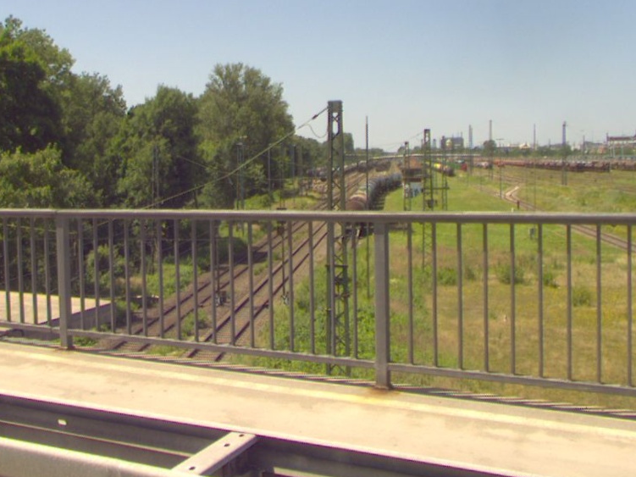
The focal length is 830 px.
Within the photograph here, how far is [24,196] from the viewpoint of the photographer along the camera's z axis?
160ft

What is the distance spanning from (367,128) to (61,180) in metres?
19.6

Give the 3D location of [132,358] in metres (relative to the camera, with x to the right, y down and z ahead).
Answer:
(-9.45, 5.93, 41.91)

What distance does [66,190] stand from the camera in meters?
51.3

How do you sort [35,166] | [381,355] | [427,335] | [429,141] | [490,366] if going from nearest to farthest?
[381,355]
[490,366]
[427,335]
[35,166]
[429,141]

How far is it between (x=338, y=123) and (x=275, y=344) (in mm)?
20198

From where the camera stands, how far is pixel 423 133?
65.4 meters

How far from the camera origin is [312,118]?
23448mm

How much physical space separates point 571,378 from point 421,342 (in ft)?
20.7

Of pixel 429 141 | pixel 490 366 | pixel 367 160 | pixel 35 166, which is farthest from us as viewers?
pixel 429 141

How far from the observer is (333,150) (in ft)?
78.3

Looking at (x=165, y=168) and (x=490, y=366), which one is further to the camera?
(x=165, y=168)

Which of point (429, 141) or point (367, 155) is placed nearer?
point (367, 155)

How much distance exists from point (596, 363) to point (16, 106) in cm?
4980

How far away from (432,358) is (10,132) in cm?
3995

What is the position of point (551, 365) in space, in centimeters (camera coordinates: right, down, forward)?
(1035, 550, 4103)

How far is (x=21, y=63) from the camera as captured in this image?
217 ft

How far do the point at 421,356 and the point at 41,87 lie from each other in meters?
49.5

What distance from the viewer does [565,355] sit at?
142 ft

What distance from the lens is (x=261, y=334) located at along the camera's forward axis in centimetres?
4754

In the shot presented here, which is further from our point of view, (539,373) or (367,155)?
(367,155)

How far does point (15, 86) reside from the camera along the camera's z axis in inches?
2568

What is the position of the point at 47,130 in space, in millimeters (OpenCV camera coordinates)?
(-22722, -8705, 67148)
